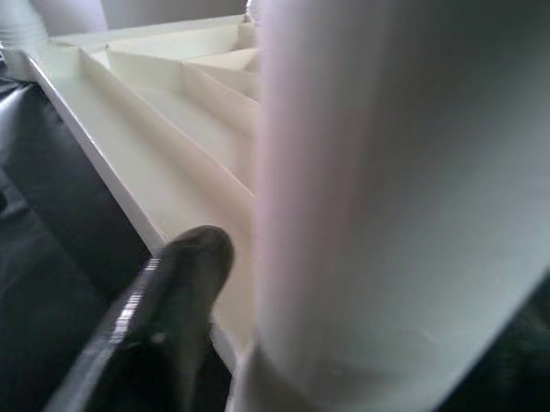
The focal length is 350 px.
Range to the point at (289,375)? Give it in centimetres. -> 6.7
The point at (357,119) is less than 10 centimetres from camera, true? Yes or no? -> Yes.
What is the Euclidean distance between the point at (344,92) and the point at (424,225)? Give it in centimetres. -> 3.0
